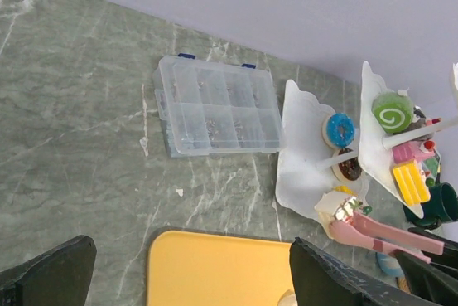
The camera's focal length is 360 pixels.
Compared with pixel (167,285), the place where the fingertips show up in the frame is higher.
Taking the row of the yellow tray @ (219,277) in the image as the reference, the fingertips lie above it.
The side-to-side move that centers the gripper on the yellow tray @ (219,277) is 2.5 centimeters to the right.
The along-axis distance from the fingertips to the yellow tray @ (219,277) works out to 15.0 centimeters.
